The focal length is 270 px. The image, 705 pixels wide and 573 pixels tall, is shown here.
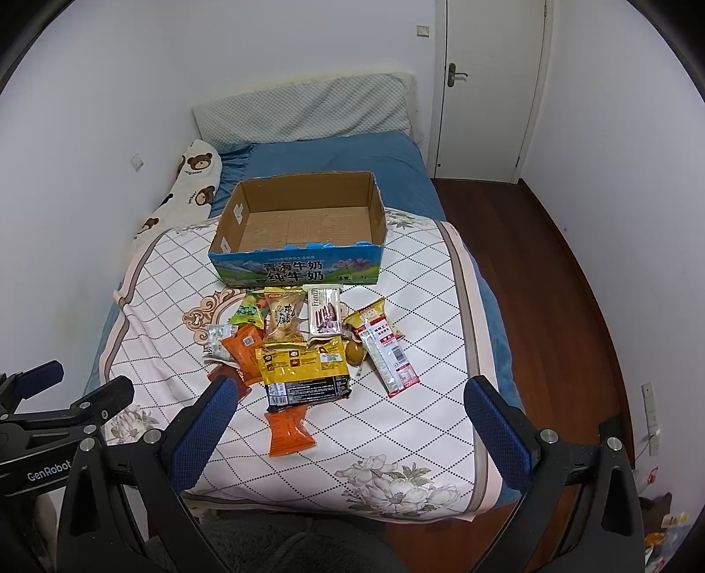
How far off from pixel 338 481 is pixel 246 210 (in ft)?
2.017

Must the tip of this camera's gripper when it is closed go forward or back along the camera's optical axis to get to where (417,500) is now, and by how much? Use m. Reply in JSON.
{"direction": "forward", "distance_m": 0.177}

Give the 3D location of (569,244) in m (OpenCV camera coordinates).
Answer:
(1.545, -0.358, 1.430)

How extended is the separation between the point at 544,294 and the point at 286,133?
6.213 feet

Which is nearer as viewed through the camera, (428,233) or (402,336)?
(402,336)

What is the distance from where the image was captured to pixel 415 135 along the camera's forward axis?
1628mm

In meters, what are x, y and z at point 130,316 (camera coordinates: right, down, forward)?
(-0.486, 0.045, 0.463)

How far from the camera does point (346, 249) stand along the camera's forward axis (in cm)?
45.8

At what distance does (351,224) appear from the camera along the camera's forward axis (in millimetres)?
622

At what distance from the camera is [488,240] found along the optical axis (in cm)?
156.3

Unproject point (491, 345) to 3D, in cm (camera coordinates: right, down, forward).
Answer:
(26.1, 9.2, 45.0)

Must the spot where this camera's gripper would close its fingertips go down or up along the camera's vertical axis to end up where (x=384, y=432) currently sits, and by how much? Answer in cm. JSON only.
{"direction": "down", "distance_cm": 18.2}

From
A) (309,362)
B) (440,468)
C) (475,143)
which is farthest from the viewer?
(475,143)

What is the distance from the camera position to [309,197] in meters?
0.632

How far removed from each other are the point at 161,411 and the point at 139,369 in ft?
0.337

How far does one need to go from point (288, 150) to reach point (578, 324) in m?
2.038

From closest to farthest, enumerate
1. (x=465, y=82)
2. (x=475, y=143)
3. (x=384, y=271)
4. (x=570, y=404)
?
(x=384, y=271) → (x=570, y=404) → (x=465, y=82) → (x=475, y=143)

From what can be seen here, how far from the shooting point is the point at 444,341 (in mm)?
469

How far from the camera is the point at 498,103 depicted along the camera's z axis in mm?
1338

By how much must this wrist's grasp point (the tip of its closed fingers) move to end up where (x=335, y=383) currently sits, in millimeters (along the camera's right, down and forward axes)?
(-23, 108, 307)

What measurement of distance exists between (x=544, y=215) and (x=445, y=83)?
122.1 cm

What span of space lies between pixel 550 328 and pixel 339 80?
188.6 cm

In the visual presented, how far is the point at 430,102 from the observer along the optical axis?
4.663ft

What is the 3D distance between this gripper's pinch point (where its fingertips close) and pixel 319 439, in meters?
0.338

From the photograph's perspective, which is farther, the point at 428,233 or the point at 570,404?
the point at 570,404

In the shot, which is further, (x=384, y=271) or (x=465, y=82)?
(x=465, y=82)

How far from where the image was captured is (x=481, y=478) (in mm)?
311
